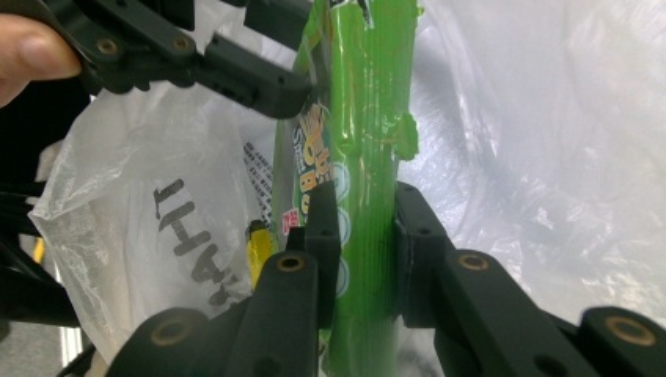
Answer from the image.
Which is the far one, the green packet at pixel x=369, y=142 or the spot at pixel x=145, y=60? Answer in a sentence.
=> Of the green packet at pixel x=369, y=142 and the spot at pixel x=145, y=60, the one sitting further away is the spot at pixel x=145, y=60.
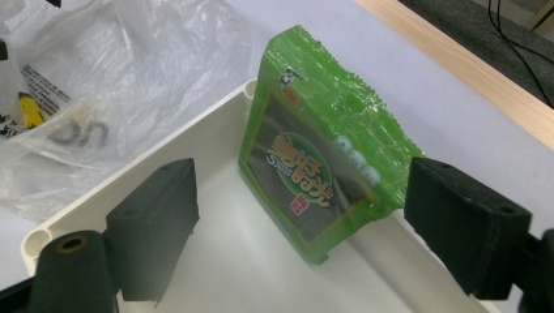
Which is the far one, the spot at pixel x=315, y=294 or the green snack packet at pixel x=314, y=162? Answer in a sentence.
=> Of the spot at pixel x=315, y=294 and the green snack packet at pixel x=314, y=162, the one sitting further away is the spot at pixel x=315, y=294.
